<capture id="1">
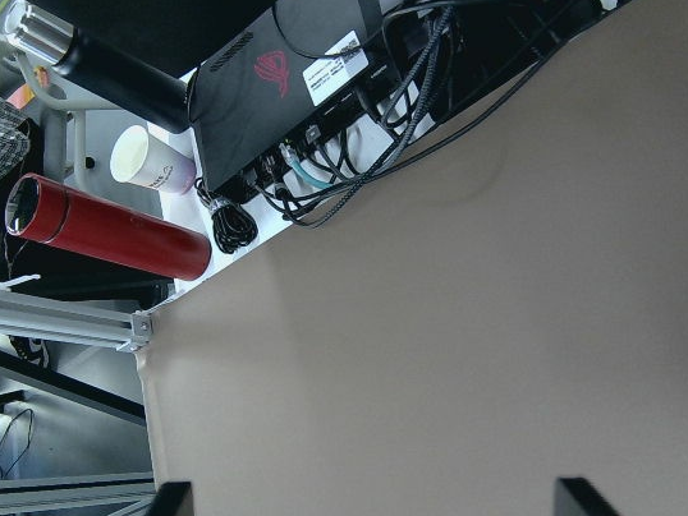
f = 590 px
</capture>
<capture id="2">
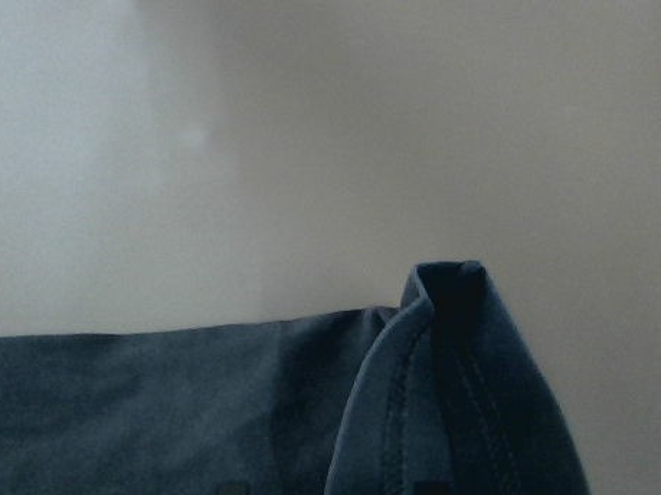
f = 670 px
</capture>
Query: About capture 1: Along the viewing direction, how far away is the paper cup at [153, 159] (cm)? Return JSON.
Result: {"result_cm": 75}
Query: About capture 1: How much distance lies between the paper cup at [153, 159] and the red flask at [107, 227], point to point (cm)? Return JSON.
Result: {"result_cm": 14}
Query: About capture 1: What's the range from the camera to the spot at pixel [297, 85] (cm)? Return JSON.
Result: {"result_cm": 65}
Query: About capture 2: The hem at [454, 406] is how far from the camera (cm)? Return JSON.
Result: {"result_cm": 19}
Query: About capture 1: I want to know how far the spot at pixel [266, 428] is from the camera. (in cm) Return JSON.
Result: {"result_cm": 57}
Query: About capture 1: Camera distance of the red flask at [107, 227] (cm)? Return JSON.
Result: {"result_cm": 65}
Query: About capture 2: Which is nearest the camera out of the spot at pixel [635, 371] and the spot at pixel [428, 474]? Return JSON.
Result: {"result": "spot at pixel [428, 474]"}
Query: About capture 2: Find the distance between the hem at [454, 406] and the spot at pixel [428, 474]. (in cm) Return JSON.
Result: {"result_cm": 2}
